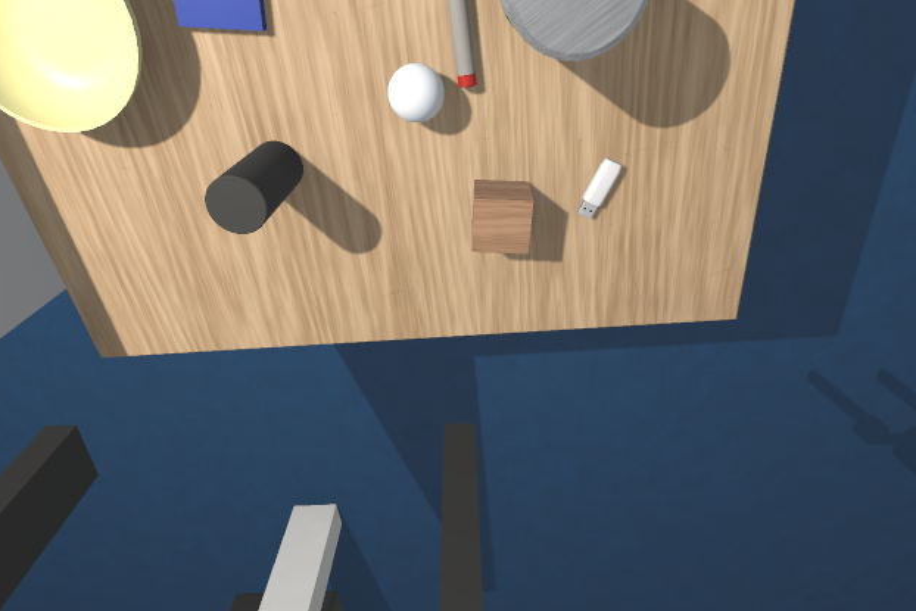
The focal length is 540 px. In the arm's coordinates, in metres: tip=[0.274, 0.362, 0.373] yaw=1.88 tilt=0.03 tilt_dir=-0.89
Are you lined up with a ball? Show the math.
Ball: at (416, 93)
Where the gripper would land: (411, 121)
Gap right in the image ≈ 0.006 m
Gap up in the image ≈ 0.022 m
Image right, in the arm's axes = (cos(yaw), sin(yaw)) = (cos(1.88), sin(1.88)) = (-0.304, 0.953)
Image up, in the arm's axes = (-sin(yaw), cos(yaw)) = (-0.953, -0.304)
Move = gap right × image right + gap up × image up = 0.006 × (-0.304, 0.953) + 0.022 × (-0.953, -0.304) = (-0.023, -0.001) m
Target = tip + move = (0.274, 0.362) + (-0.023, -0.001) = (0.251, 0.361) m
Length of the move = √((-0.023)² + (-0.001)²) = 0.023 m
Lined up (within 0.02 m)? 0.023 ≥ 0.02, so no
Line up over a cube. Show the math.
Cube: at (501, 217)
Where the gripper would land: (411, 121)
Gap right in the image ≈ 0.066 m
Gap up in the image ≈ -0.065 m
Image right, in the arm's axes = (cos(yaw), sin(yaw)) = (cos(1.88), sin(1.88)) = (-0.304, 0.953)
Image up, in the arm's axes = (-sin(yaw), cos(yaw)) = (-0.953, -0.304)
Move = gap right × image right + gap up × image up = 0.066 × (-0.304, 0.953) + (-0.065) × (-0.953, -0.304) = (0.042, 0.083) m
Target = tip + move = (0.274, 0.362) + (0.042, 0.083) = (0.316, 0.445) m
Length of the move = √(0.042² + 0.083²) = 0.093 m
Lined up before the move (within 0.02 m)? 0.093 ≥ 0.02, so no
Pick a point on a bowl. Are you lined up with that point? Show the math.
Bowl: at (31, 18)
Where the gripper would land: (411, 121)
Gap right in the image ≈ -0.267 m
Gap up in the image ≈ 0.065 m
Image right, in the arm's axes = (cos(yaw), sin(yaw)) = (cos(1.88), sin(1.88)) = (-0.304, 0.953)
Image up, in the arm's axes = (-sin(yaw), cos(yaw)) = (-0.953, -0.304)
Move = gap right × image right + gap up × image up = -0.267 × (-0.304, 0.953) + 0.065 × (-0.953, -0.304) = (0.019, -0.274) m
Target = tip + move = (0.274, 0.362) + (0.019, -0.274) = (0.293, 0.088) m
Length of the move = √(0.019² + (-0.274)²) = 0.275 m
Lined up (within 0.02 m)? 0.275 ≥ 0.02, so no
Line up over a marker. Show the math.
Marker: at (460, 24)
Where the gripper would land: (411, 121)
Gap right in the image ≈ 0.035 m
Gap up in the image ≈ 0.062 m
Image right, in the arm's axes = (cos(yaw), sin(yaw)) = (cos(1.88), sin(1.88)) = (-0.304, 0.953)
Image up, in the arm's axes = (-sin(yaw), cos(yaw)) = (-0.953, -0.304)
Move = gap right × image right + gap up × image up = 0.035 × (-0.304, 0.953) + 0.062 × (-0.953, -0.304) = (-0.070, 0.015) m
Target = tip + move = (0.274, 0.362) + (-0.070, 0.015) = (0.204, 0.377) m
Length of the move = √((-0.070)² + 0.015²) = 0.072 m
Lined up before the move (within 0.02 m)? 0.072 ≥ 0.02, so no
